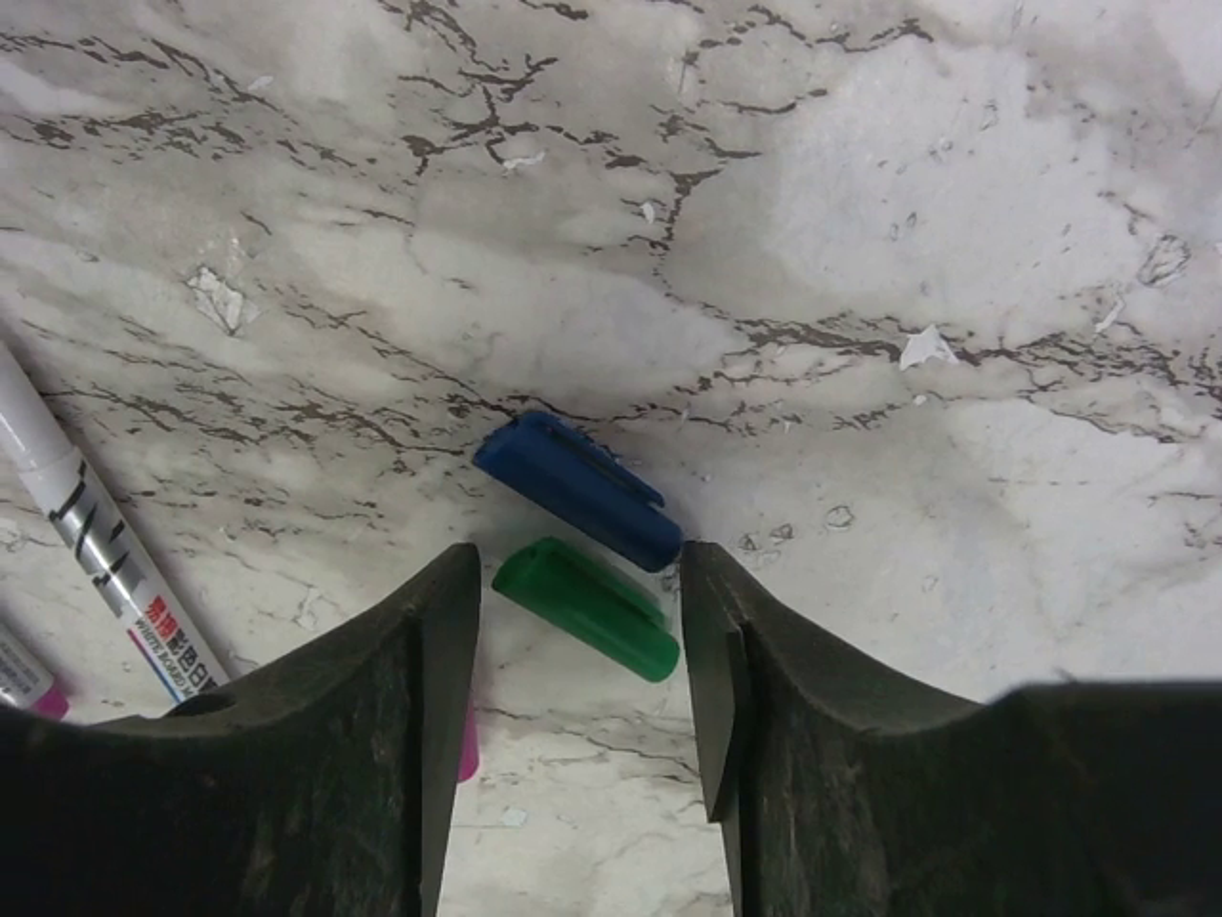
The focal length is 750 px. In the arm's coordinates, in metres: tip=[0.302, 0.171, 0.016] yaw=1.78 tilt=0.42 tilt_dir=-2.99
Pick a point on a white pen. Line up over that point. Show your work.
White pen: pixel (58, 476)
Spot straight below the gripper: (580, 551)
Offset right in the picture: about -0.090 m
Offset up in the picture: about 0.023 m
Picture right, in the arm's axes = (cos(yaw), sin(yaw)) = (cos(1.78), sin(1.78)) = (-0.208, 0.978)
Picture up, in the arm's axes = (-sin(yaw), cos(yaw)) = (-0.978, -0.208)
Move = offset right * picture right + offset up * picture up = -0.090 * (-0.208, 0.978) + 0.023 * (-0.978, -0.208) = (-0.004, -0.093) m
New position = tip + move = (0.302, 0.171) + (-0.004, -0.093) = (0.298, 0.078) m
Length of the move = sqrt((-0.004)^2 + (-0.093)^2) = 0.093 m
Lined up before the move (within 0.02 m)? 0.093 >= 0.02, so no
